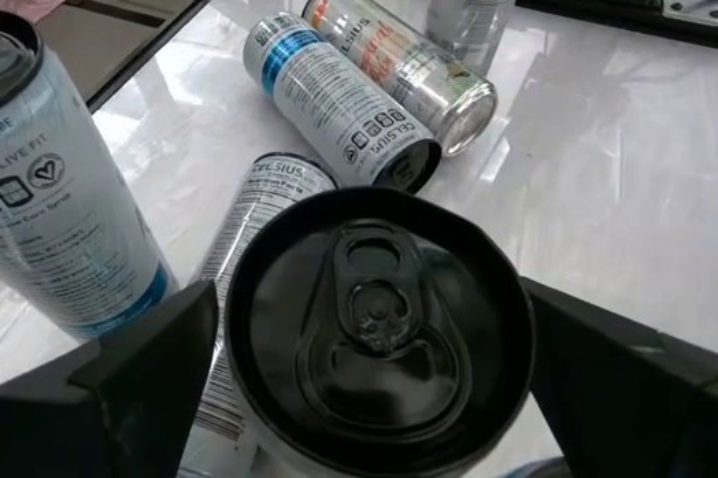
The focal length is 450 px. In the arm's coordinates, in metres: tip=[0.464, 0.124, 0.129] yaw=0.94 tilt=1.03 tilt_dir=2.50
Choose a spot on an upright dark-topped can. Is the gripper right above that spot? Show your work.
Upright dark-topped can: pixel (376, 321)
Going straight down, the gripper lands at: (360, 304)
Error right in the picture ≈ 0.000 m
Error up in the picture ≈ -0.016 m
Picture right, in the arm's axes = (cos(yaw), sin(yaw)) = (cos(0.94), sin(0.94)) = (0.590, 0.808)
Picture up, in the arm's axes = (-sin(yaw), cos(yaw)) = (-0.808, 0.590)
Move = error right × picture right + error up × picture up = 0.000 × (0.590, 0.808) + (-0.016) × (-0.808, 0.590) = (0.013, -0.009) m
Goal = tip + move = (0.464, 0.124) + (0.013, -0.009) = (0.477, 0.115) m
Distance to move = √(0.013² + (-0.009)²) = 0.016 m
Lined up (within 0.02 m)? 0.016 < 0.02, so yes
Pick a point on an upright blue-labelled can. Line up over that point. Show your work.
Upright blue-labelled can: pixel (11, 189)
Going straight down, the gripper lands at: (360, 304)
Error right in the picture ≈ -0.095 m
Error up in the picture ≈ 0.031 m
Picture right, in the arm's axes = (cos(yaw), sin(yaw)) = (cos(0.94), sin(0.94)) = (0.590, 0.808)
Picture up, in the arm's axes = (-sin(yaw), cos(yaw)) = (-0.808, 0.590)
Move = error right × picture right + error up × picture up = -0.095 × (0.590, 0.808) + 0.031 × (-0.808, 0.590) = (-0.081, -0.058) m
Goal = tip + move = (0.464, 0.124) + (-0.081, -0.058) = (0.383, 0.066) m
Distance to move = √((-0.081)² + (-0.058)²) = 0.100 m
Lined up already (within 0.02 m)? 0.100 ≥ 0.02, so no
